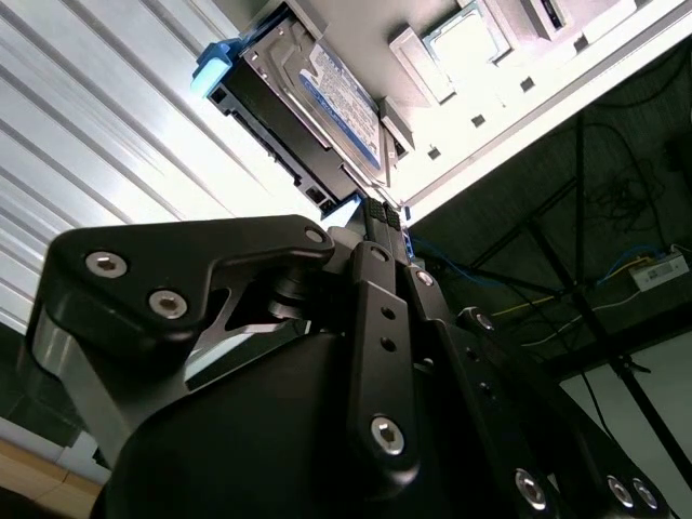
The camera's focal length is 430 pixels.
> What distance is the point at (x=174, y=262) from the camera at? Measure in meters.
About 0.081 m.
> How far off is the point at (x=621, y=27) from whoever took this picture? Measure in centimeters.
27.9 cm from the camera.
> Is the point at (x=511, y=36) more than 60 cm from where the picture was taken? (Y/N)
N
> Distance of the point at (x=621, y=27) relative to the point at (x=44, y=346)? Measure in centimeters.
The distance is about 35.4 cm.
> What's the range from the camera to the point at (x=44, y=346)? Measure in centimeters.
Somewhere near 7.5 cm.
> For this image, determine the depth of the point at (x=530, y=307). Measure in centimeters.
148.2 cm.
